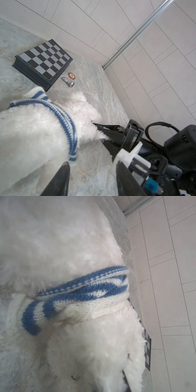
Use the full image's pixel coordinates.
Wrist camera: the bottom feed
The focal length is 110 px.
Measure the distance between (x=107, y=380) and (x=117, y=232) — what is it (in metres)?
0.55

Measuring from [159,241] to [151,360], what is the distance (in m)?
0.57

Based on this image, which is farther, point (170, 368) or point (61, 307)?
point (170, 368)

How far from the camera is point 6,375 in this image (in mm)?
140

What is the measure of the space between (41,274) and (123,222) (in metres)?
0.64

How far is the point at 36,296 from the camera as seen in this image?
88 mm

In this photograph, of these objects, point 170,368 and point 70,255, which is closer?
point 70,255

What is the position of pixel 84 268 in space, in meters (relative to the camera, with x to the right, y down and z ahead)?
(-0.010, -0.018, 0.088)

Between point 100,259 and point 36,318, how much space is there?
65mm

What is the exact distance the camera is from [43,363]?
17.2cm

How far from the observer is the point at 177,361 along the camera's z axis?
0.45 meters

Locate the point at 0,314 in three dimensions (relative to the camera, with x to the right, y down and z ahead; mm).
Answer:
(-122, 25, 150)

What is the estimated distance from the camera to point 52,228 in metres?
0.09

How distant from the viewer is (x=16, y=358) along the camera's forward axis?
15.0 cm

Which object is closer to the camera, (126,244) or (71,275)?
(71,275)

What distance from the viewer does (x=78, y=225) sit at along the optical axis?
0.09 metres

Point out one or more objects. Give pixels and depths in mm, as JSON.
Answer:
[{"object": "blue-and-white striped shirt", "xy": [86, 292], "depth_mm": 82}]

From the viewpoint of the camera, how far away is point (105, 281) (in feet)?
0.29
